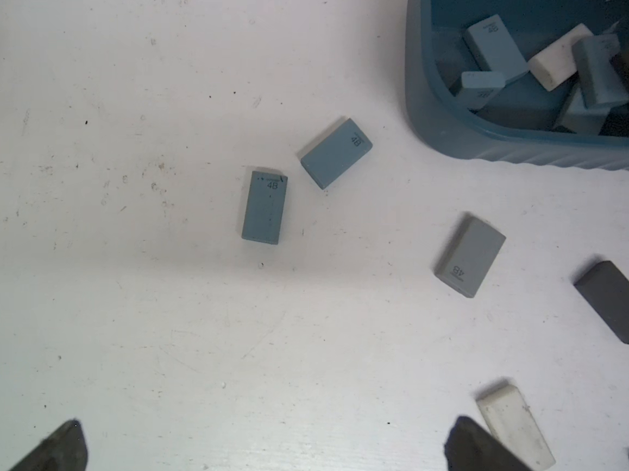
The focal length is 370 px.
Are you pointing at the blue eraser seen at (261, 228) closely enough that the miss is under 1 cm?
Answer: no
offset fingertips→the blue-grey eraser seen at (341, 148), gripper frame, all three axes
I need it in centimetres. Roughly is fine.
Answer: 5 to the right / 2 up / 18 forward
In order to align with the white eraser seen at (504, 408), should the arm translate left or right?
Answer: right
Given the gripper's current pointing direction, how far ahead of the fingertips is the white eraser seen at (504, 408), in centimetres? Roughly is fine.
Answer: 9
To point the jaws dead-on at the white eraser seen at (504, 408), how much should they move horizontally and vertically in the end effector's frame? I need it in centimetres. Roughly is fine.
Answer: 14 to the right / 10 down
